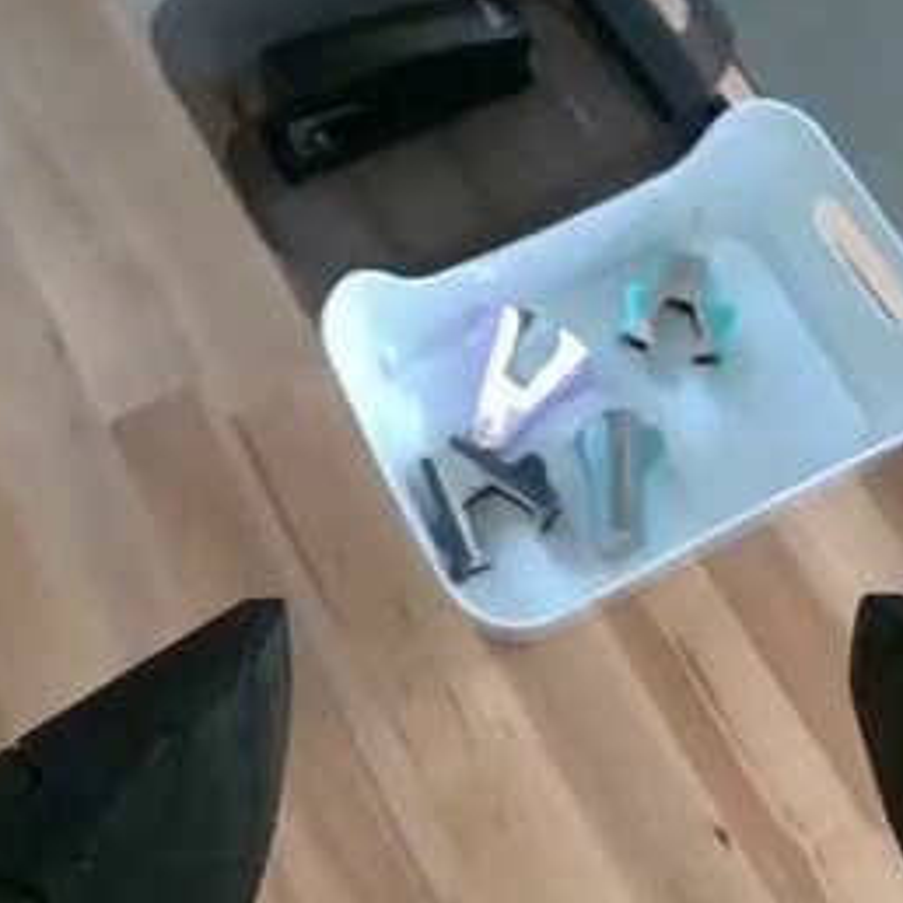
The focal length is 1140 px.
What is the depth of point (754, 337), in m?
0.466
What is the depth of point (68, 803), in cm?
6.6
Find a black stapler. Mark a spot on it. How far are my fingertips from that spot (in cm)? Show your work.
Where the fingertips would meet: pixel (591, 639), depth ~ 10.9 cm
Black stapler: pixel (372, 78), depth ~ 46.2 cm
Ahead = object depth - fingertip depth = 46.2 - 10.9 = 35.3 cm
Right of the fingertips ~ -5.5 cm
Down from the fingertips ~ -16.9 cm
Distance = sqrt(ahead**2 + right**2 + down**2) = sqrt(35.3**2 + (-5.5)**2 + (-16.9)**2) = 39.5 cm
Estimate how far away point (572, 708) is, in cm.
42.4
